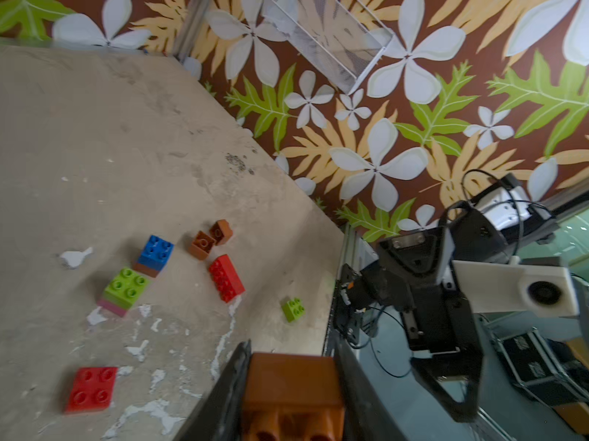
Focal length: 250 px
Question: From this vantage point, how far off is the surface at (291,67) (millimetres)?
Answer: around 692 millimetres

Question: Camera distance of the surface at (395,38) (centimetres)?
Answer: around 59.2 centimetres

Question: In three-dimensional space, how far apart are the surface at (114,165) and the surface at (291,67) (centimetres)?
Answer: around 52.2 centimetres

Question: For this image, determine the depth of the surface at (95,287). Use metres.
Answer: around 0.289 metres

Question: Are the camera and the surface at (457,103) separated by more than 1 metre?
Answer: no

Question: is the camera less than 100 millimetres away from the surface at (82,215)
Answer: no

